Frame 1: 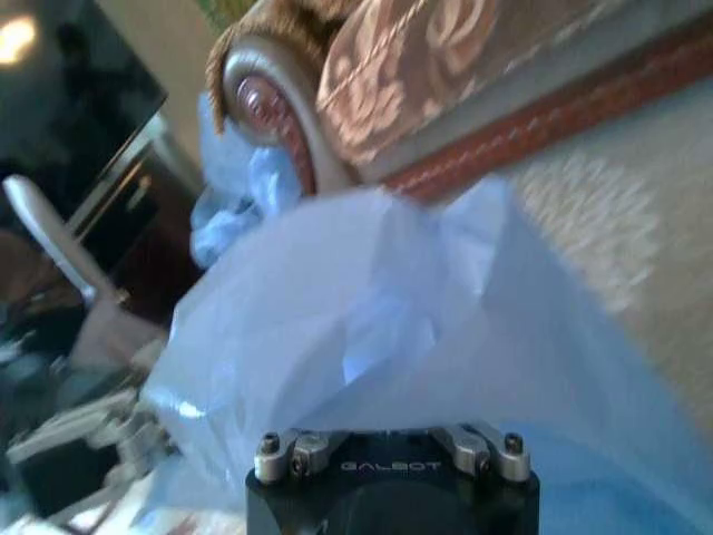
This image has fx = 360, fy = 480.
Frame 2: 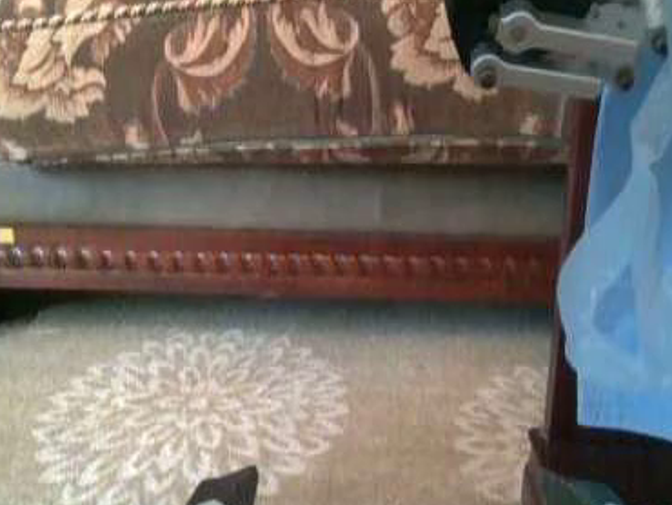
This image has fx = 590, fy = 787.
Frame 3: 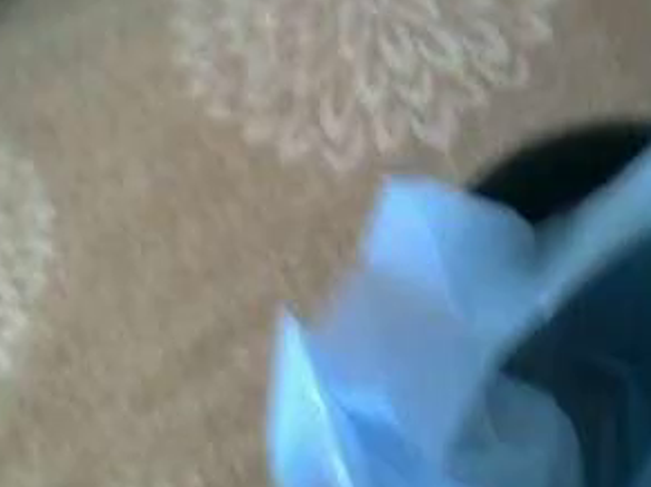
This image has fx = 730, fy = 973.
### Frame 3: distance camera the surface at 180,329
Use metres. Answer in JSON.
{"answer_m": 0.654}

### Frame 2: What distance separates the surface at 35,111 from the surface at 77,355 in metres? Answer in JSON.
{"answer_m": 0.307}

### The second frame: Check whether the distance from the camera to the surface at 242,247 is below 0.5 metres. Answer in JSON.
{"answer": false}

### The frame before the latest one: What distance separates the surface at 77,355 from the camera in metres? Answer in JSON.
{"answer_m": 1.007}

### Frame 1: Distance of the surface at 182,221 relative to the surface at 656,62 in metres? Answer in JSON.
{"answer_m": 2.211}

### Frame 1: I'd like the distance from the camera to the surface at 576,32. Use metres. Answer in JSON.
{"answer_m": 0.584}

